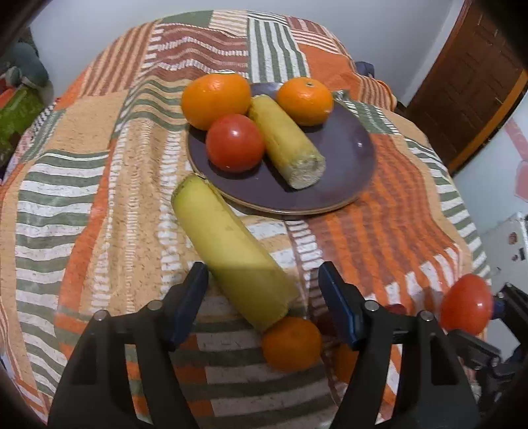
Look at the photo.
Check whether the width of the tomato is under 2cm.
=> No.
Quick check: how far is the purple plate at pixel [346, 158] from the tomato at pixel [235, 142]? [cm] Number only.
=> 11.5
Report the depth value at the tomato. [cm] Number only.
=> 13.9
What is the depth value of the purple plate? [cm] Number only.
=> 18.9
